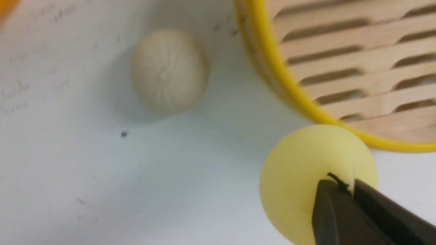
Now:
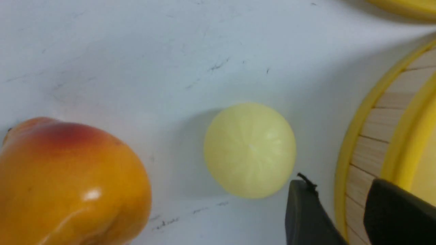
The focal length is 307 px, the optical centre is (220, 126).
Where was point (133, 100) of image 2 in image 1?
out of view
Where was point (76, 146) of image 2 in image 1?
out of view
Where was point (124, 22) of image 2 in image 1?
out of view
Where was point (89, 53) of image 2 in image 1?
out of view
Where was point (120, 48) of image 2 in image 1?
out of view
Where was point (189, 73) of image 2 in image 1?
out of view
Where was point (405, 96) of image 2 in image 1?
out of view
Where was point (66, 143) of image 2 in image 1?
out of view
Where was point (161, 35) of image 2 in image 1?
out of view
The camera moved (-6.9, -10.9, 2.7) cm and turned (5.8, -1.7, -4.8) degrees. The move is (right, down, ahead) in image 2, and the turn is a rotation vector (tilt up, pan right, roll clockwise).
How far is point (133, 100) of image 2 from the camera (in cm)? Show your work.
Same point in image 1: out of view, so can't triangulate
Depth by eye ≈ 20.1 cm
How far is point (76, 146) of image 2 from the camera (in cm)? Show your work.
Same point in image 1: out of view, so can't triangulate
Depth by eye ≈ 14.3 cm
